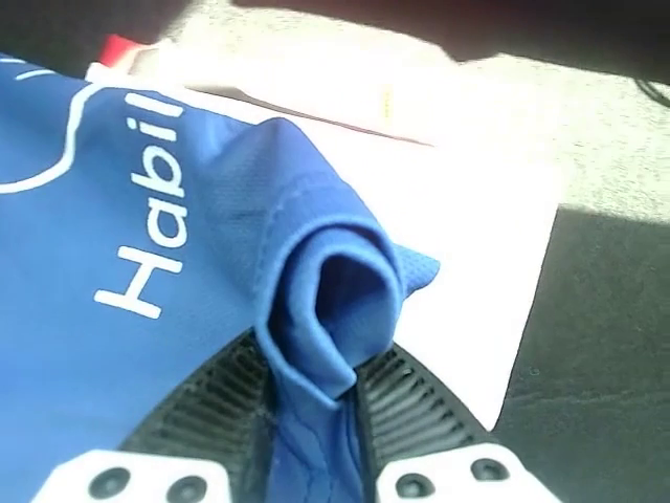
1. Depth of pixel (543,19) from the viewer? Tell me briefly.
28.6 cm or so.
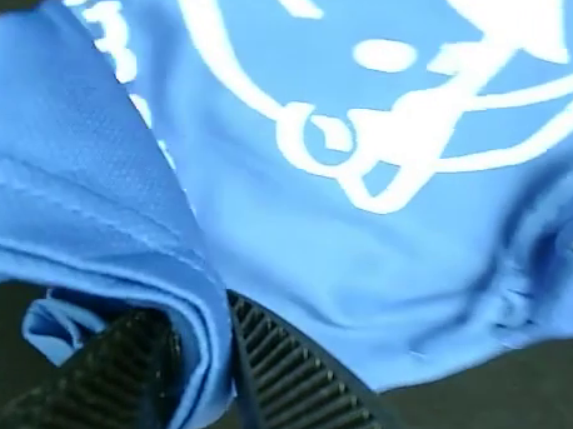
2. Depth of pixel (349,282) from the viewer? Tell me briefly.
16.7 cm or so.
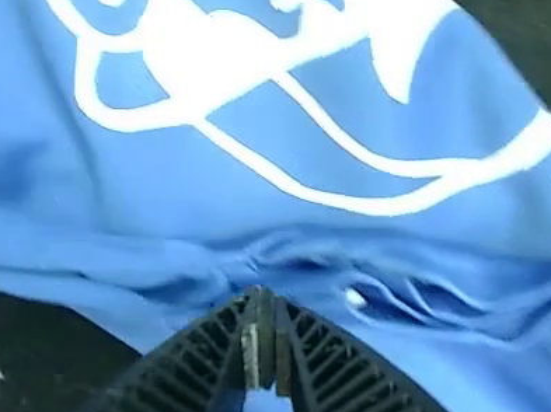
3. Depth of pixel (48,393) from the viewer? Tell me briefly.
20.1 cm or so.
